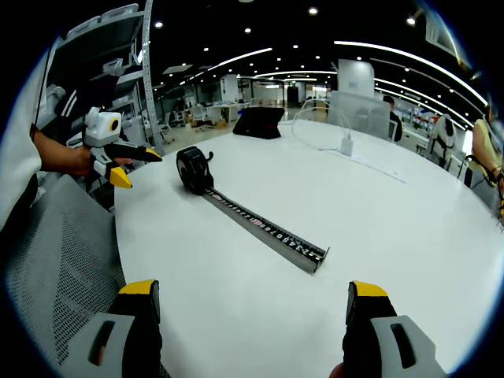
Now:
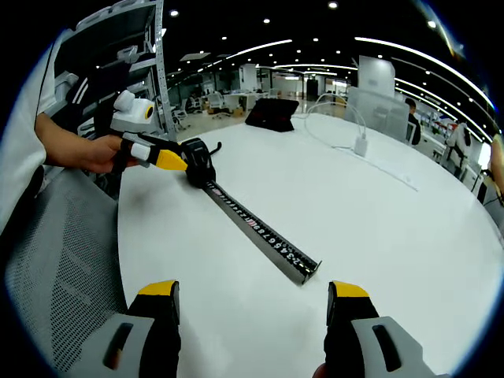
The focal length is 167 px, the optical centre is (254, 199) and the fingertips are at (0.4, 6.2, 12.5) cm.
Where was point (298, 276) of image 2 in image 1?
[308, 264]
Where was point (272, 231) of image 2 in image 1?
[278, 228]
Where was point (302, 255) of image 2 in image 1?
[310, 246]
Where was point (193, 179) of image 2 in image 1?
[192, 187]
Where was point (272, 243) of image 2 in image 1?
[279, 238]
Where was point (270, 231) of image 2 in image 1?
[276, 227]
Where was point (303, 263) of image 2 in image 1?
[313, 252]
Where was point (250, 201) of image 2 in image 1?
[250, 203]
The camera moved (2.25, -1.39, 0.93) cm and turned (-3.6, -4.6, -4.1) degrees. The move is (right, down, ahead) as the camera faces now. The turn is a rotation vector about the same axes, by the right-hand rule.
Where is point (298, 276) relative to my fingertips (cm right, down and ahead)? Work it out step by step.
In image 1: (308, 264)
Lens distortion: small
Without the rotation = (308, 264) rotated by (3.6, 4.6, 4.1) degrees = (317, 258)
Disparity in x = 317 − 298 = 19 px
Pixels from centre = 317 − 254 = 63 px
Depth = (focal length × move right − pixels from centre × move ahead) / disparity = (167 × 2.25 − 63 × 0.93) / 19 = (375.75 − 58.59) / 19 = 317.16 / 19 = 16.7 cm
Right of the camera ≈ 4.8 cm
Down from the camera ≈ 8.4 cm
Offset = (right, down, depth) − fingertips = (4.8, 8.4, 16.7) − (0.4, 6.2, 12.5) = (4.4, 2.2, 4.2) cm
Would the fingertips close on that exact spot? no
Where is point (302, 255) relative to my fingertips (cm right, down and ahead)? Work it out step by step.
In image 1: (310, 246)
Lens distortion: small
Without the rotation = (310, 246) rotated by (3.6, 4.6, 4.1) degrees = (321, 240)
Disparity in x = 321 − 302 = 19 px
Pixels from centre = 321 − 254 = 67 px
Depth = (focal length × move right − pixels from centre × move ahead) / disparity = (167 × 2.25 − 67 × 0.93) / 19 = (375.75 − 62.31) / 19 = 313.44 / 19 = 16.5 cm
Right of the camera ≈ 5.1 cm
Down from the camera ≈ 5.9 cm
Offset = (right, down, depth) − fingertips = (5.1, 5.9, 16.5) − (0.4, 6.2, 12.5) = (4.7, -0.3, 4.0) cm
Would the fingertips close on that exact spot? no
